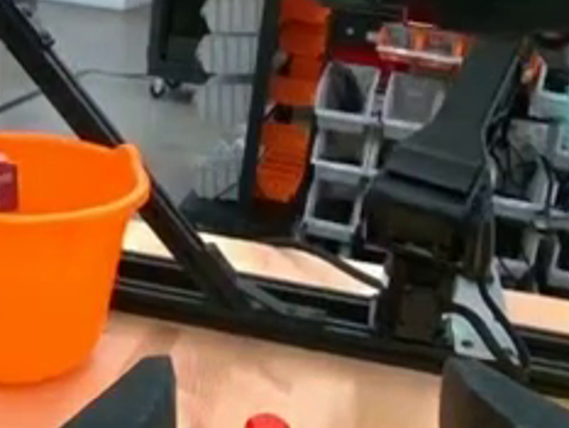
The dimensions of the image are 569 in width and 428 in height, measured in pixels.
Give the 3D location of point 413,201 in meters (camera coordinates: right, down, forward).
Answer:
(0.090, -0.008, 0.566)

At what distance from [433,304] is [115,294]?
0.793 feet

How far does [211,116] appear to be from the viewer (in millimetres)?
2779

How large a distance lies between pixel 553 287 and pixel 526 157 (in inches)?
14.33

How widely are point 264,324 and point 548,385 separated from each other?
0.701 ft

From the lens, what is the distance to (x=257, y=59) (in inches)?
98.23

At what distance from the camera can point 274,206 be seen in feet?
8.616

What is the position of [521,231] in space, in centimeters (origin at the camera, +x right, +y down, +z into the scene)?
(63.2, 4.8, 216.5)

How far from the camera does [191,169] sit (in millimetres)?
3025

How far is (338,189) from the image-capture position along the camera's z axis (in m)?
2.370

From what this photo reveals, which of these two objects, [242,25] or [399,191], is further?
[242,25]

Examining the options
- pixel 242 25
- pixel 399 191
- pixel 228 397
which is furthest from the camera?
pixel 242 25

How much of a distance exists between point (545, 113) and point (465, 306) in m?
1.594

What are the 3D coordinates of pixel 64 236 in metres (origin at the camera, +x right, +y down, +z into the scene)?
(-0.126, 0.013, 0.447)

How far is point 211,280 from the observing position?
23.61 inches

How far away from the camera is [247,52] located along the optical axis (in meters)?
2.601

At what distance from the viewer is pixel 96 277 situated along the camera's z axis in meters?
0.485

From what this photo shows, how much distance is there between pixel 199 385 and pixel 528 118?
69.56 inches

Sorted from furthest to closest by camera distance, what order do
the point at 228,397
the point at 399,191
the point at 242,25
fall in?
1. the point at 242,25
2. the point at 399,191
3. the point at 228,397

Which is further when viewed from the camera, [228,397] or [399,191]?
[399,191]

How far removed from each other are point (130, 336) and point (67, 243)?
0.146 metres

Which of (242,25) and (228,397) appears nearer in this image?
(228,397)

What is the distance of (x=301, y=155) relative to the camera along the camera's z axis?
2.557 meters
